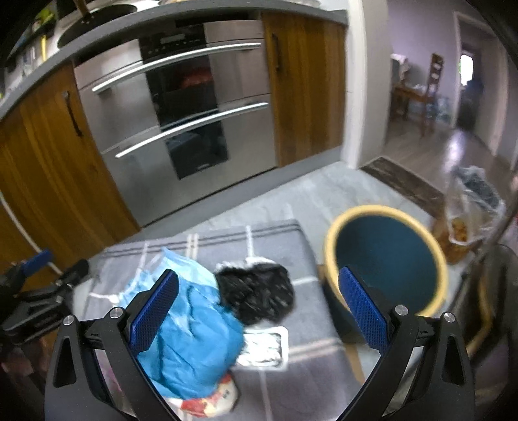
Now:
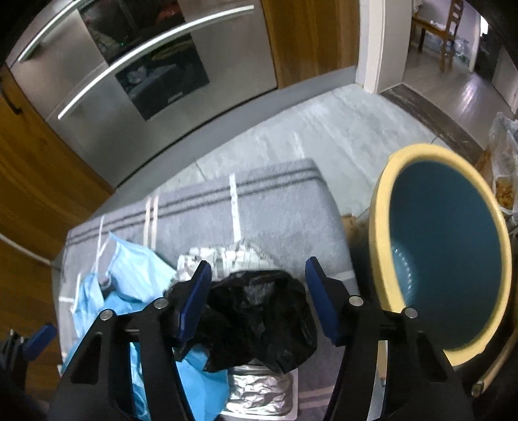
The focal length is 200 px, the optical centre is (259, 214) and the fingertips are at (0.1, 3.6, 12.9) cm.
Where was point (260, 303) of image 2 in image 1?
[265, 282]
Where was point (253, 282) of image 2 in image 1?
[263, 268]
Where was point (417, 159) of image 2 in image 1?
[359, 214]
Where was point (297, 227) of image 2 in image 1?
[285, 254]
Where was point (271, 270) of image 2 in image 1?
[273, 263]
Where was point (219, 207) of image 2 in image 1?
[239, 243]
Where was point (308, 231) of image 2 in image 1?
[291, 256]
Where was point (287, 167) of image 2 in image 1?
[281, 223]
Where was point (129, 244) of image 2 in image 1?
[180, 257]
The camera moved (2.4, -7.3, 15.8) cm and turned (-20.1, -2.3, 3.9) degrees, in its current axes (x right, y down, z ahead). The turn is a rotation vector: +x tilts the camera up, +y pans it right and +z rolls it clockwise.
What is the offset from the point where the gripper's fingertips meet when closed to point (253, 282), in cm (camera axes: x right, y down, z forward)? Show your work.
Match in image 1: (263, 268)
Lens distortion: small
Corrected for the turn = (263, 268) rotated by (20.1, 2.3, -3.9) degrees = (272, 196)
Shift in y = 196 - 282 = -86 px
Pixels from centre = 196 - 214 = -18 px
Depth = (focal length * move down - pixels from centre * move ahead) / shift = (200 * (-7.3) - (-18) * 15.8) / (-86) = (-1460 - (-284.4)) / (-86) = -1175.6 / (-86) = 13.7 cm
Right of the camera = (x - centre x) * depth / focal length = (253 - 259) * 13.7 / 200 = -0.4 cm
Down from the camera = (y - centre y) * depth / focal length = (282 - 214) * 13.7 / 200 = 4.7 cm
Offset = (right, down, depth) - fingertips = (-0.4, 4.7, 13.7) - (0.1, 3.6, 12.9) = (-0.5, 1.1, 0.8) cm
Between the fingers? maybe
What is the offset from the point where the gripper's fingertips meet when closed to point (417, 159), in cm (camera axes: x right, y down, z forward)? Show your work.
Match in image 1: (359, 214)
Lens distortion: too large to triangulate
Depth by eye ~ 17.5 cm
Right of the camera ~ 18.8 cm
Down from the camera ~ -6.5 cm
Offset = (right, down, depth) - fingertips = (18.8, -6.5, 17.5) - (0.1, 3.6, 12.9) = (18.7, -10.1, 4.6) cm
Between the fingers? no
